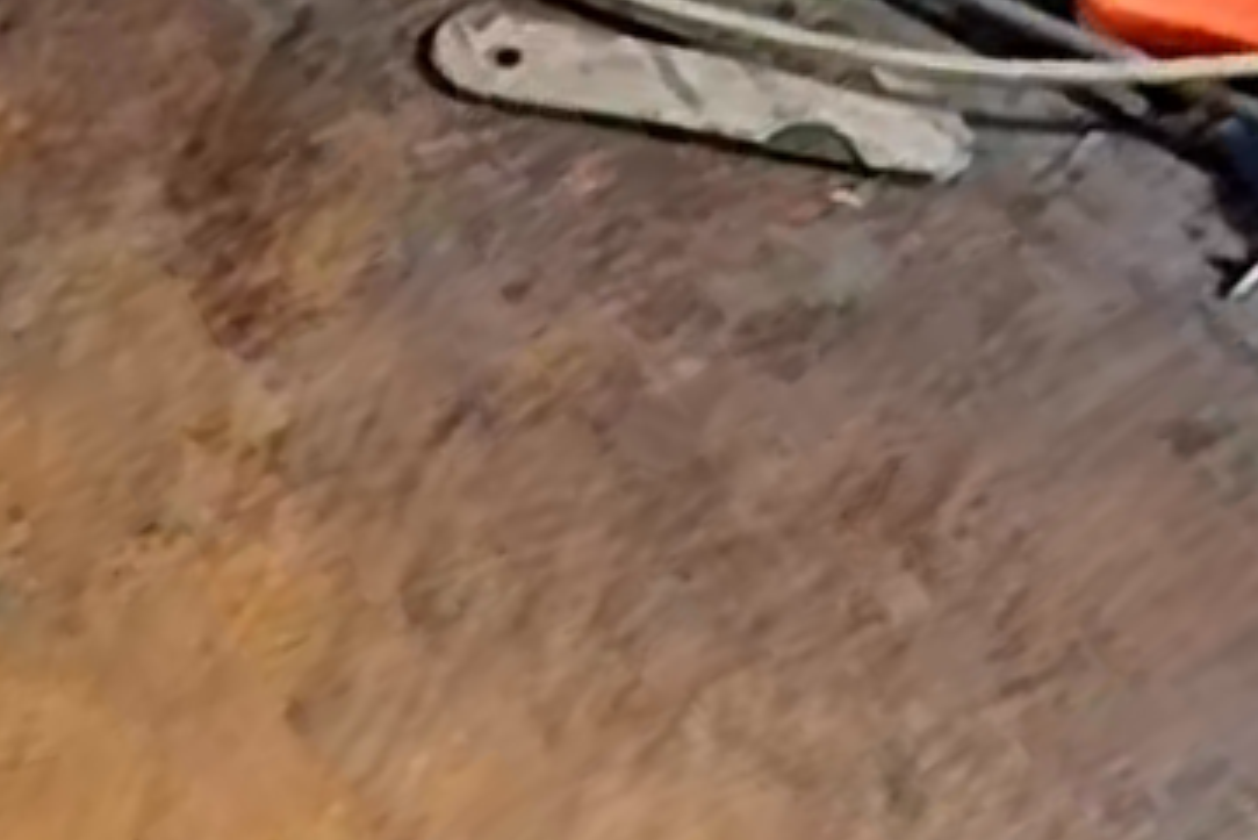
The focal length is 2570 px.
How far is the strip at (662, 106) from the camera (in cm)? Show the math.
Edge pixels: (423, 44), (972, 143)
Real size ~ 9.4 cm
Apparent size = sqrt((972 - 423)**2 + (143 - 44)**2) = 558 px
Depth = focal length * real size / apparent size = 2570 * 9.4 / 558 = 43.3 cm
